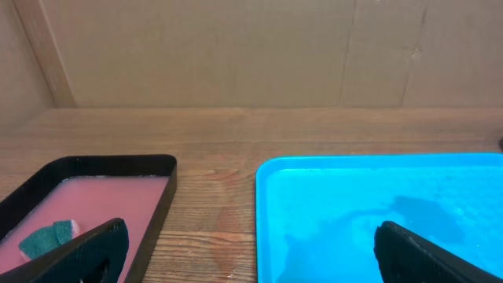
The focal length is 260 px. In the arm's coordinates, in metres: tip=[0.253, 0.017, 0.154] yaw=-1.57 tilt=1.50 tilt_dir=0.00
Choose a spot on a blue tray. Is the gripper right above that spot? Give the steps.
Blue tray: pixel (328, 196)
Spot straight below the gripper: below the picture
Gap right in the picture ~ 0.101 m
Gap up in the picture ~ 0.193 m
Picture right, in the arm's axes = (cos(yaw), sin(yaw)) = (cos(-1.57), sin(-1.57)) = (0.001, -1.000)
Picture up, in the arm's axes = (-sin(yaw), cos(yaw)) = (1.000, 0.001)
Move = gap right * picture right + gap up * picture up = 0.101 * (0.001, -1.000) + 0.193 * (1.000, 0.001) = (0.193, -0.101) m
New position = tip + move = (0.253, 0.017) + (0.193, -0.101) = (0.446, -0.084) m
Distance to move = sqrt(0.193**2 + (-0.101)**2) = 0.218 m
Lined up (within 0.02 m)? 0.218 >= 0.02, so no
